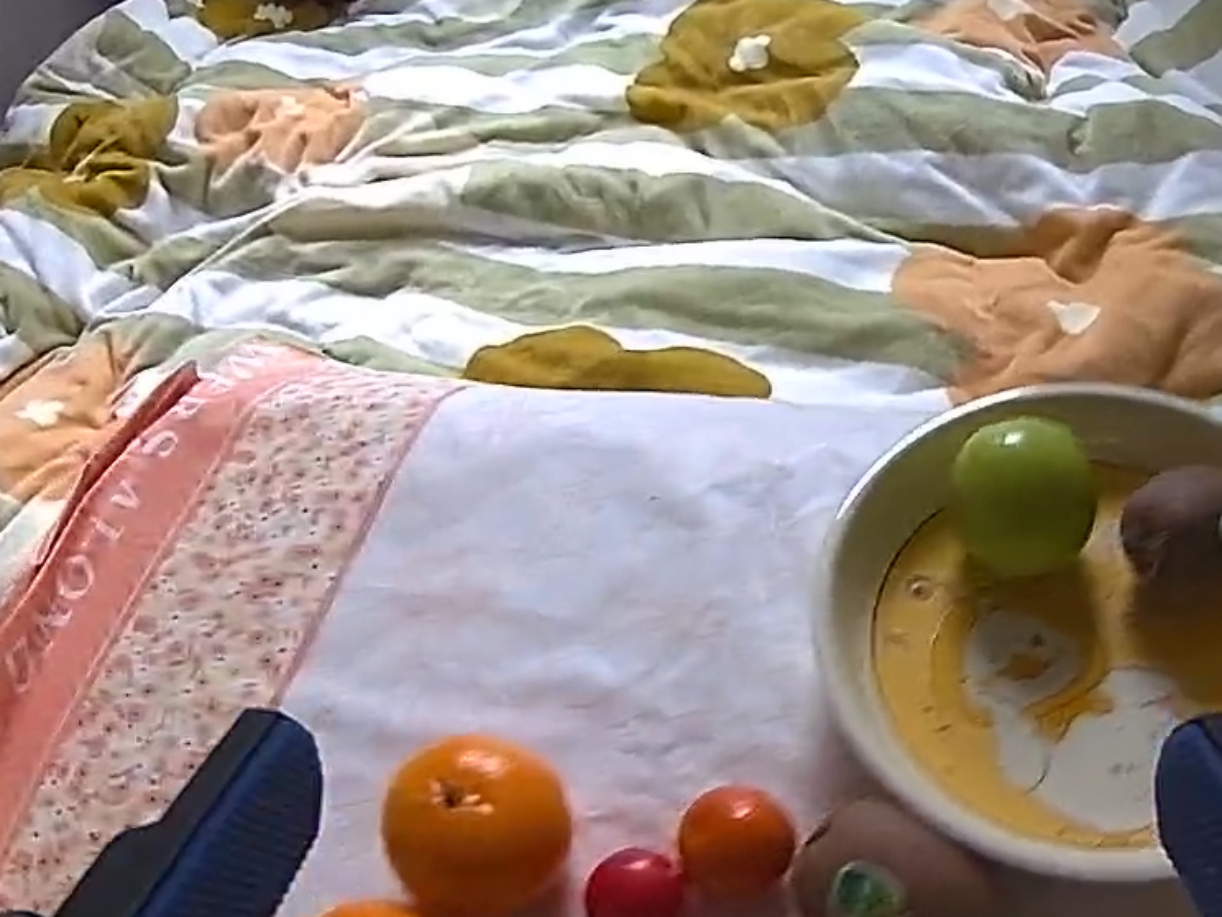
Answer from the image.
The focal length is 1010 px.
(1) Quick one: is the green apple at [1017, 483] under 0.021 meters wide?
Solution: no
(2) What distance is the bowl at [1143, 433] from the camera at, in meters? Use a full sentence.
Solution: The distance from the camera to the bowl at [1143, 433] is 0.376 meters.
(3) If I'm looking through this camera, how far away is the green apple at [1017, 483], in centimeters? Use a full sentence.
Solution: The camera sees the green apple at [1017, 483] at a depth of 33.6 centimeters.
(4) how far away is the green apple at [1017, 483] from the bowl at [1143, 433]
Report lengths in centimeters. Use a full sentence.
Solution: A string stretched from the bowl at [1143, 433] to the green apple at [1017, 483] would measure 7.8 centimeters.
